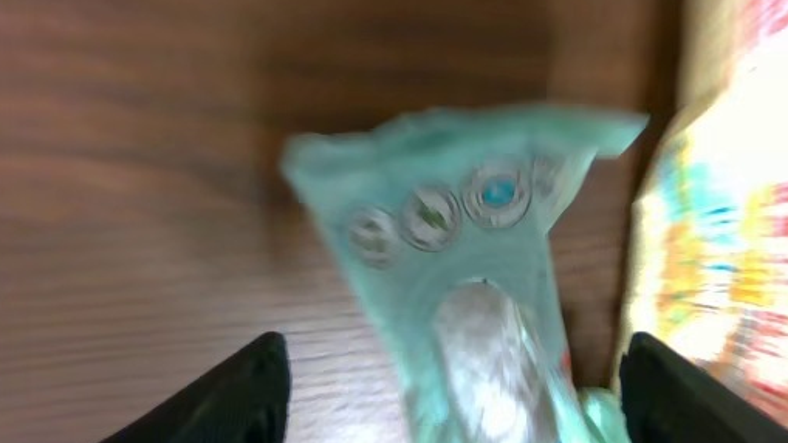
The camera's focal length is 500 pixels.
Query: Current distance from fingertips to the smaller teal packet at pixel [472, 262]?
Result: about 0.023 m
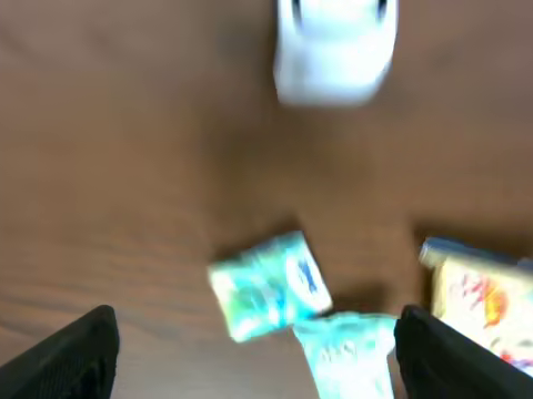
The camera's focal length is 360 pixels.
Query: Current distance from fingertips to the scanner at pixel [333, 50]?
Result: about 0.223 m
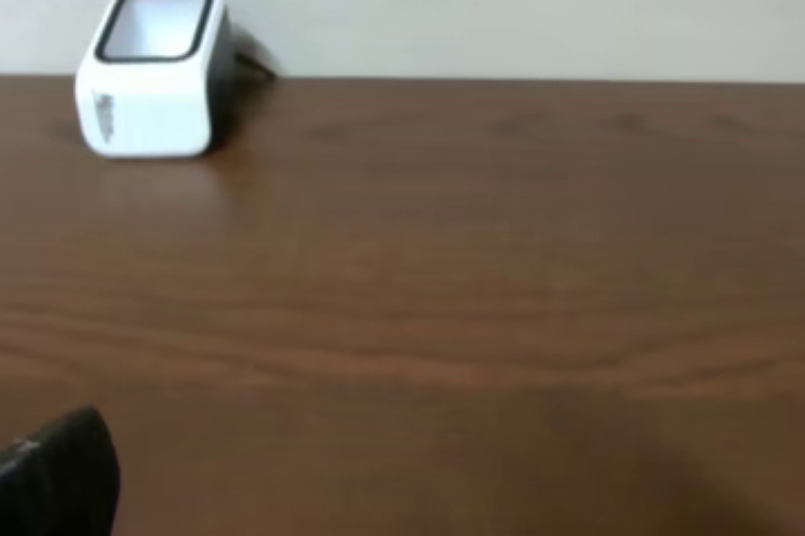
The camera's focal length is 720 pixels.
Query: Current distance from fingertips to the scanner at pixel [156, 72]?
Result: about 0.439 m
